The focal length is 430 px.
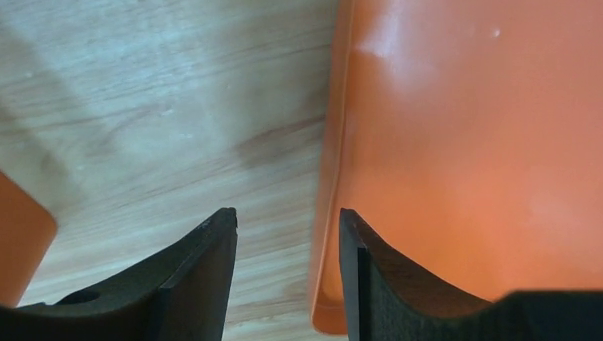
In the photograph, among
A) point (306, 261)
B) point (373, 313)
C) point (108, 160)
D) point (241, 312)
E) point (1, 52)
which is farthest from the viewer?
point (241, 312)

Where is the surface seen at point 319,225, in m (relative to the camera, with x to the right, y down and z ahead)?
(0.008, 0.024, 0.185)

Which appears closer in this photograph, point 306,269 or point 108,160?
point 108,160

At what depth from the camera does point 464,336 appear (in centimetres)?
4.1

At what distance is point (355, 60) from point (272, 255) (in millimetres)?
97

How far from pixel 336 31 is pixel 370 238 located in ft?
0.216

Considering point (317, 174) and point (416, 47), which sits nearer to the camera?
point (416, 47)

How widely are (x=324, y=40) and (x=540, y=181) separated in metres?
0.110

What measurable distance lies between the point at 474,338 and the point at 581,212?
18.6 centimetres

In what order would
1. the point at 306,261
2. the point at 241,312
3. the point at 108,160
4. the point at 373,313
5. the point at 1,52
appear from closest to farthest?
1. the point at 373,313
2. the point at 1,52
3. the point at 108,160
4. the point at 306,261
5. the point at 241,312

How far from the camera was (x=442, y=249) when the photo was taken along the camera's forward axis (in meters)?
0.198

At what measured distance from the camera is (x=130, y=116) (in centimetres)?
14.9

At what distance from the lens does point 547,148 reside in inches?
6.57

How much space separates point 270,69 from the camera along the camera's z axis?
14.2 centimetres

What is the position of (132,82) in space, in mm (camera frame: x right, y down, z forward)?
(-56, -29, 142)

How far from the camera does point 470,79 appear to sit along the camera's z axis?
0.147m

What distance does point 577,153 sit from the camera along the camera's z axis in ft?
0.555

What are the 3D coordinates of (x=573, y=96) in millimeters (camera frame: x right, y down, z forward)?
(98, -27, 153)

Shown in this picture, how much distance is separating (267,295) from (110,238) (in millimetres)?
78

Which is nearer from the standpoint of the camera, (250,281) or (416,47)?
(416,47)

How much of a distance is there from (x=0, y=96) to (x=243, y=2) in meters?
0.087

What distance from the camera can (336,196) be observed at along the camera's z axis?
17.5cm

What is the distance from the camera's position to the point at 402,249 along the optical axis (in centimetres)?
19.5
